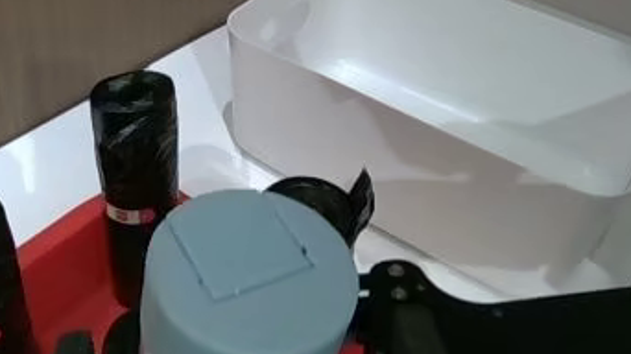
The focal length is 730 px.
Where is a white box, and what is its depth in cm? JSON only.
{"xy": [500, 120], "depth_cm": 63.2}
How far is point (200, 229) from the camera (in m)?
0.173
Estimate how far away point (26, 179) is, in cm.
57.2
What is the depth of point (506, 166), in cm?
42.7
